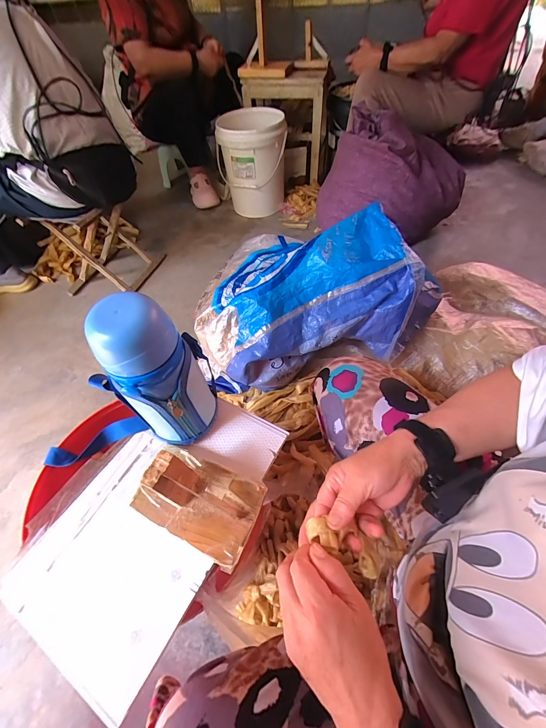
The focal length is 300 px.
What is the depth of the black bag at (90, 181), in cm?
93.1
